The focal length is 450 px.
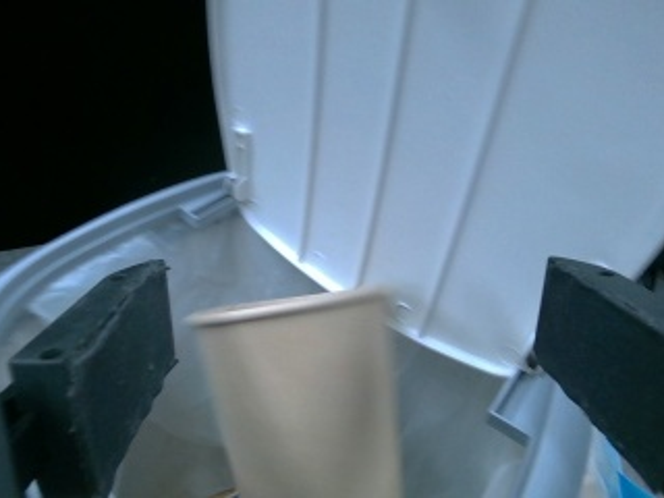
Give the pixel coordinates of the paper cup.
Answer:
(308,395)

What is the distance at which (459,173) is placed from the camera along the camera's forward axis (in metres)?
0.14

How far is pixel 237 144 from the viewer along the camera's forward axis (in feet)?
0.68

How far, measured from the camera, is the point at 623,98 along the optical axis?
106mm

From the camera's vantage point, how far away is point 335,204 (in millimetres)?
182

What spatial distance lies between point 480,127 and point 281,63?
81mm

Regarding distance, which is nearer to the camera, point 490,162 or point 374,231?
point 490,162

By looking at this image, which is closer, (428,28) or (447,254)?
(428,28)

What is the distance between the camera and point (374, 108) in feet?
0.49

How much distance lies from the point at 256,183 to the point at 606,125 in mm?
141

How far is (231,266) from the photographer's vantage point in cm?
23.4

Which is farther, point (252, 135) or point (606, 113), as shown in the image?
point (252, 135)

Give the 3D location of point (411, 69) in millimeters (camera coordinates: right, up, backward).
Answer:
(24, 54, -136)

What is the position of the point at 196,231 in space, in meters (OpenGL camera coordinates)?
(-0.067, 0.009, -0.218)

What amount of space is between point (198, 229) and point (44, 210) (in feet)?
4.20

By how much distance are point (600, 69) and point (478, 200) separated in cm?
4.7

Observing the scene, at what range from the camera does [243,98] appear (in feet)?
0.63

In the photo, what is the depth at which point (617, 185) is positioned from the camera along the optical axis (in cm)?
11.4
